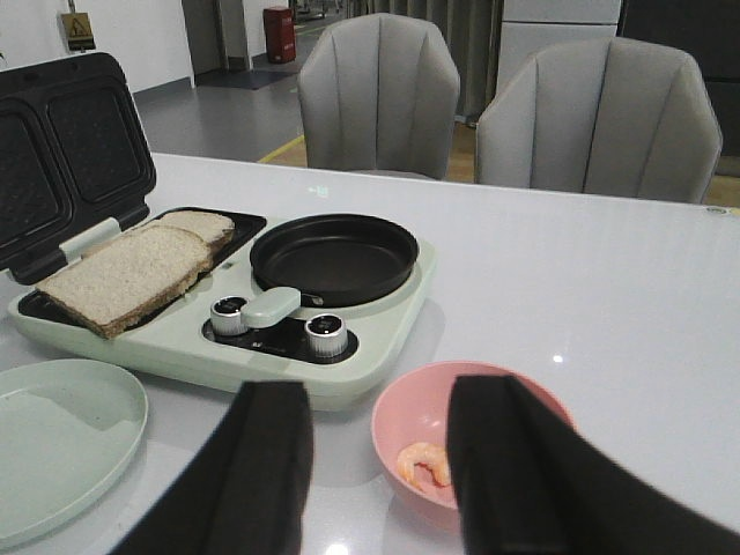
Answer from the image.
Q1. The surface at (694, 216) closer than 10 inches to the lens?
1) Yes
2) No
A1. 2)

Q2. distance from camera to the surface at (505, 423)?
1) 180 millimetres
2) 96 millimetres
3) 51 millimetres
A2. 2)

